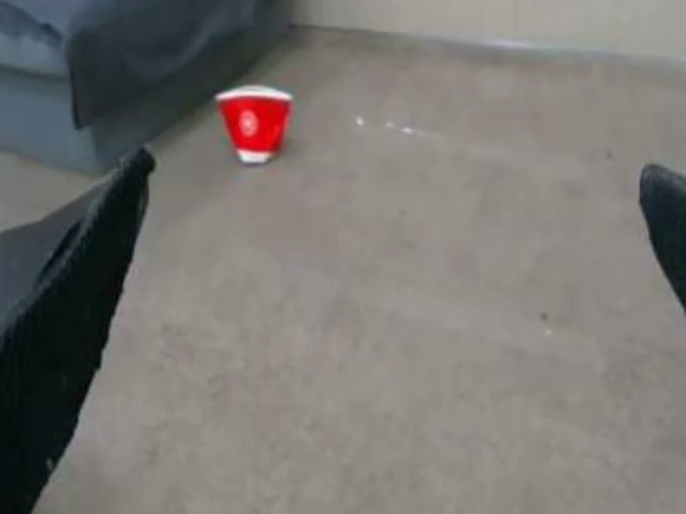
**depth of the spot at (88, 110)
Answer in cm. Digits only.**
106.3

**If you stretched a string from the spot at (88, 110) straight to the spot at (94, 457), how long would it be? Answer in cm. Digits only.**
55.4

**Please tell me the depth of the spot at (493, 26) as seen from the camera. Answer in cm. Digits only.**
143.2

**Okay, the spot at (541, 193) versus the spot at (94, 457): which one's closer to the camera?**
spot at (94, 457)

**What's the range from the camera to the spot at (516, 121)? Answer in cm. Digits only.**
116.8

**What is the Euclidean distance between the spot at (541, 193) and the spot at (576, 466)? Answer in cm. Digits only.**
45.3

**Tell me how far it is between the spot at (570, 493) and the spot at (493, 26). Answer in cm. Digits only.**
105.2

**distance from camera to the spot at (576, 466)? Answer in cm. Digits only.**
61.7

